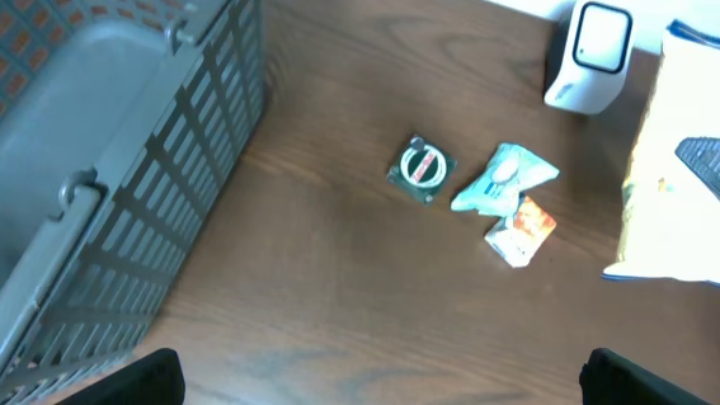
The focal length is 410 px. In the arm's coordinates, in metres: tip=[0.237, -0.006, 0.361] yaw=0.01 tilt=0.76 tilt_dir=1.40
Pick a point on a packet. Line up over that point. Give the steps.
Packet: pixel (518, 170)
Spot straight below the gripper: (319, 354)
Error right in the image ≈ 0.225 m
Error up in the image ≈ 0.213 m
Image right, in the arm's axes = (cos(yaw), sin(yaw)) = (cos(0.01), sin(0.01)) = (1.000, 0.010)
Image up, in the arm's axes = (-sin(yaw), cos(yaw)) = (-0.010, 1.000)
Move = error right · image right + error up · image up = 0.225 · (1.000, 0.010) + 0.213 · (-0.010, 1.000) = (0.223, 0.215) m
Target = tip + move = (0.237, -0.006) + (0.223, 0.215) = (0.460, 0.209) m
Length of the move = √(0.223² + 0.215²) = 0.310 m
Lined up to begin with (within 0.02 m)? 0.310 ≥ 0.02, so no
